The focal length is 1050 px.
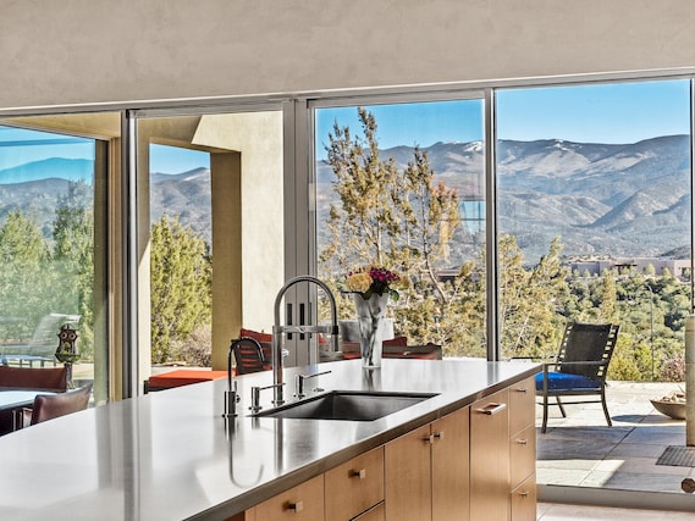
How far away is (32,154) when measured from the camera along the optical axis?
696 cm

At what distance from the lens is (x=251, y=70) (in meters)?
6.33

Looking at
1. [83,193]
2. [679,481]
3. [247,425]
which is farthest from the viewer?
[83,193]

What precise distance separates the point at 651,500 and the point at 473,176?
205 centimetres

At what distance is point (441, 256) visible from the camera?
20.0 ft

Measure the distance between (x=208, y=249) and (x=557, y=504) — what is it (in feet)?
8.47

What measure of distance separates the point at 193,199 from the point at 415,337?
1.64 metres

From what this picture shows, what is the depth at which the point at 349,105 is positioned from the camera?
6273 millimetres

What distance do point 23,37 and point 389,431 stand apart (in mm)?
4985

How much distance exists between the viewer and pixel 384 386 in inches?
150

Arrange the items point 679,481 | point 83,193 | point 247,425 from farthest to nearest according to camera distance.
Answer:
point 83,193 > point 679,481 > point 247,425

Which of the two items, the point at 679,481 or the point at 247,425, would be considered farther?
the point at 679,481

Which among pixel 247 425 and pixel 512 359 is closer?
pixel 247 425

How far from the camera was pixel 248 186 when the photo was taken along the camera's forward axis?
6.45 metres

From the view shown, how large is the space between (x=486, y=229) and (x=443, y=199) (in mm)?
314

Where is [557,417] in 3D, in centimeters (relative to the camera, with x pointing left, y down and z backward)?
(-117, 88, -584)

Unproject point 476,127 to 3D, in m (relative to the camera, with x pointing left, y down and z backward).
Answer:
(-0.75, -0.77, -6.04)

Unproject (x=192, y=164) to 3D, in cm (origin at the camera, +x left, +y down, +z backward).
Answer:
(97, -60, -655)

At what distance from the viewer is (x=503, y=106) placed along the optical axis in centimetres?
601

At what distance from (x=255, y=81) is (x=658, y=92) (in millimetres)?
2342

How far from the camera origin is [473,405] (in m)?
3.68

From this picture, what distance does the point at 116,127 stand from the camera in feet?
22.3

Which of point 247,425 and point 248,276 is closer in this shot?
point 247,425
